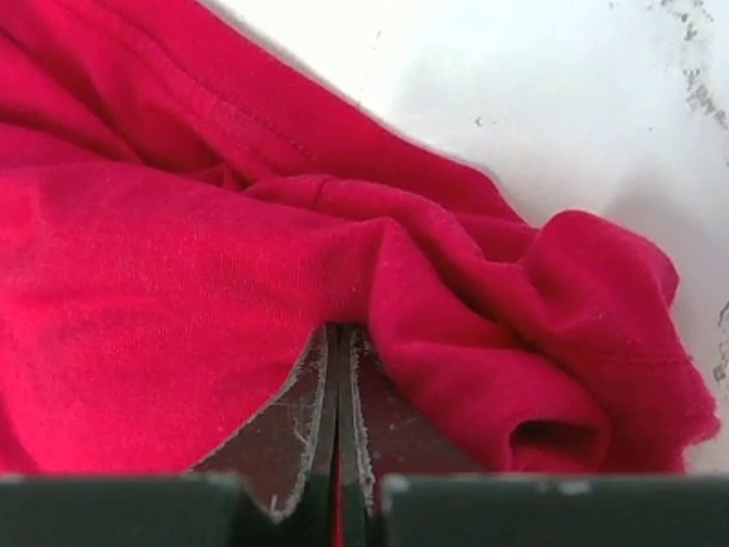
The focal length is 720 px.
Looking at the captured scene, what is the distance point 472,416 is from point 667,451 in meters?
0.036

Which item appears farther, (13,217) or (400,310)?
(13,217)

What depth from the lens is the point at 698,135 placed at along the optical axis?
5.21 inches

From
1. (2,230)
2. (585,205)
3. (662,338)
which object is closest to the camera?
(662,338)

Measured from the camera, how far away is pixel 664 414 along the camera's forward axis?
0.122 m

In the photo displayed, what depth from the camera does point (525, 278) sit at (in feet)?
0.413

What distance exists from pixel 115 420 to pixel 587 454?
10.3 centimetres

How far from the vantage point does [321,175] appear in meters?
0.151

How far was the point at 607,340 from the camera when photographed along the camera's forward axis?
0.388 ft

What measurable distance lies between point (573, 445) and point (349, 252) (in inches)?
2.07

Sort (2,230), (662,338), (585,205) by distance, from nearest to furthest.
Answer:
(662,338) → (585,205) → (2,230)

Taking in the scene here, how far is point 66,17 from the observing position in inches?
6.91

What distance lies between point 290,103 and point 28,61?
0.243 feet

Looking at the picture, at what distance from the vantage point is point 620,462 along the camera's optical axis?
128 mm

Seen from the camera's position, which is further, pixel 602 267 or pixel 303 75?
pixel 303 75

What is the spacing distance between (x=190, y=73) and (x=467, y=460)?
0.122m

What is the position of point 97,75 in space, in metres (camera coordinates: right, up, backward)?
(-0.067, 0.050, -0.176)

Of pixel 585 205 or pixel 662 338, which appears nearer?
pixel 662 338

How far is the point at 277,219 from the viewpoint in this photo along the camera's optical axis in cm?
14.0

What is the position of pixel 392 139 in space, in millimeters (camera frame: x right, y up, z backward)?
(6, 29, -153)

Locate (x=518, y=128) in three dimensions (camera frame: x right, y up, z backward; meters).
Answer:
(0.031, 0.030, -0.145)

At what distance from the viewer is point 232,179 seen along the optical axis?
16.4 centimetres

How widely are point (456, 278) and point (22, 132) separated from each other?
0.115 metres
